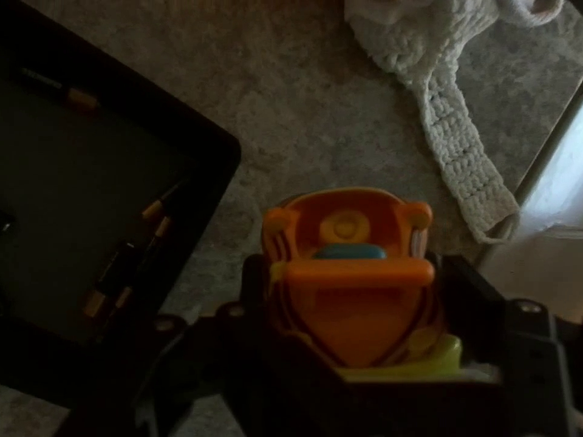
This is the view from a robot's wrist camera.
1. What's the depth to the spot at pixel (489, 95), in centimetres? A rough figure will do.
Estimated at 37cm.
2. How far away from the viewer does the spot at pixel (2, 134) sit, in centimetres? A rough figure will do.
Looks like 26cm.
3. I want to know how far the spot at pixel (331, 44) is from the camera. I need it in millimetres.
Around 324mm.
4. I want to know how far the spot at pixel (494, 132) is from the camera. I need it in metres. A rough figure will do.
0.37m.
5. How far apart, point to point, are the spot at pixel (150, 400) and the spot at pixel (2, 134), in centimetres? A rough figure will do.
Straight line: 23cm.
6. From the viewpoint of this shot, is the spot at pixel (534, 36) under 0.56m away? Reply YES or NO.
YES
